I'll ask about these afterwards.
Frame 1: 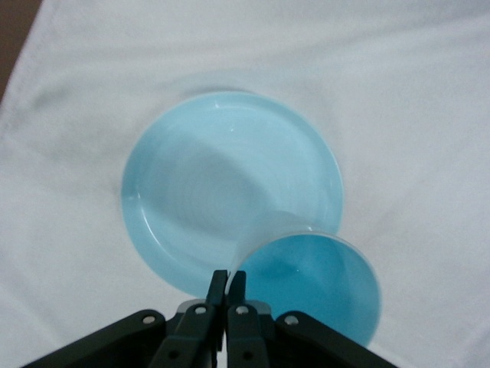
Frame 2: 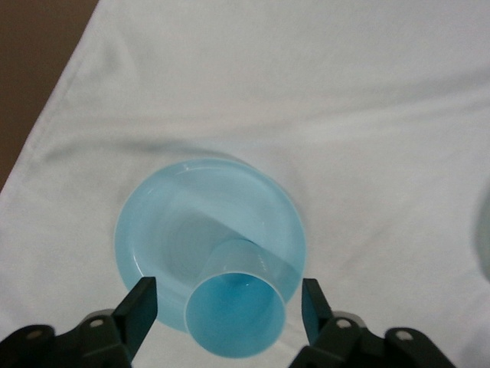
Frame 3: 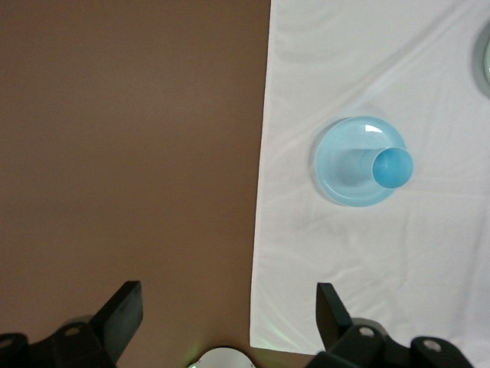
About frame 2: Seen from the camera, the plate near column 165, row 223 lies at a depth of 11.3 inches.
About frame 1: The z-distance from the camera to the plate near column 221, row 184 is 9.9 inches.
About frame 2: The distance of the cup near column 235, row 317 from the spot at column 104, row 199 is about 6.5 inches.
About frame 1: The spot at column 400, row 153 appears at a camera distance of 9.7 inches.
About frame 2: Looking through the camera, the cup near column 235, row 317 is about 10.0 inches away.
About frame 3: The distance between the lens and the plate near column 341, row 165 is 23.9 inches.
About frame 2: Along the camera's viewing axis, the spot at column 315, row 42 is 9.9 inches out.
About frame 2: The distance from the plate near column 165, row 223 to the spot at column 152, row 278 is 5.3 inches.
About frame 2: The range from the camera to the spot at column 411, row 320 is 12.2 inches.
